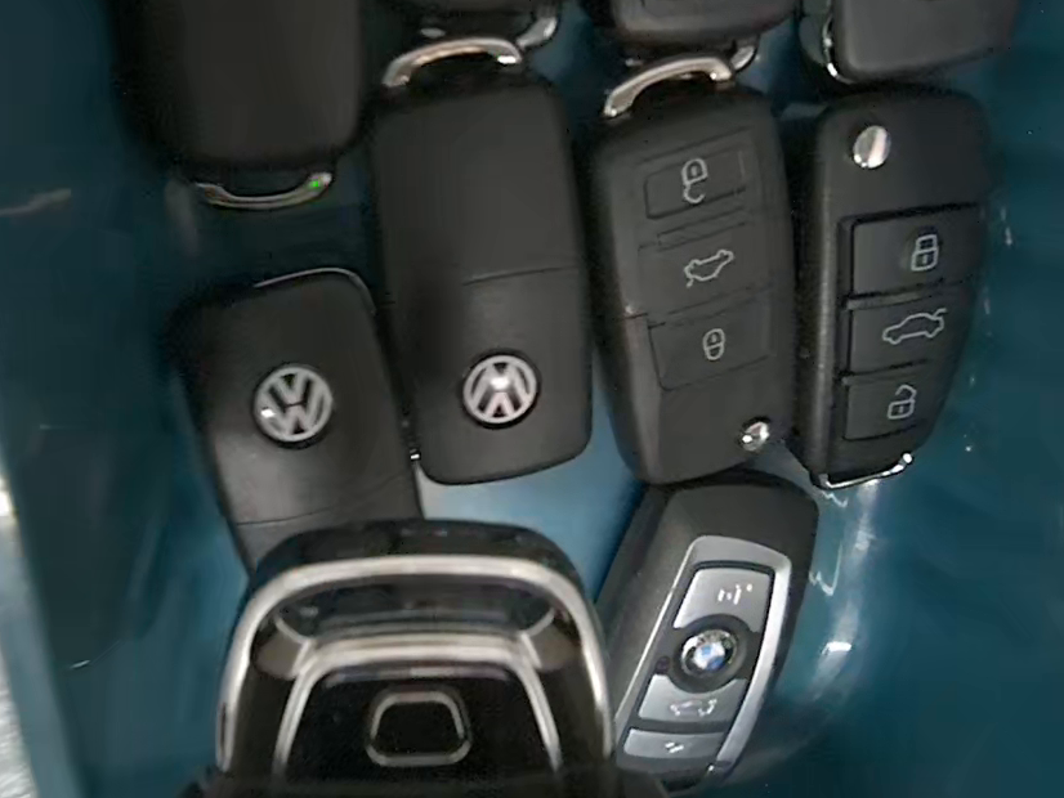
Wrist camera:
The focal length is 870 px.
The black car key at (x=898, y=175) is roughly 0.031 metres across.
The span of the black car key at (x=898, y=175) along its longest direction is 0.065 metres.
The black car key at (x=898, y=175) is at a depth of 0.138 metres.
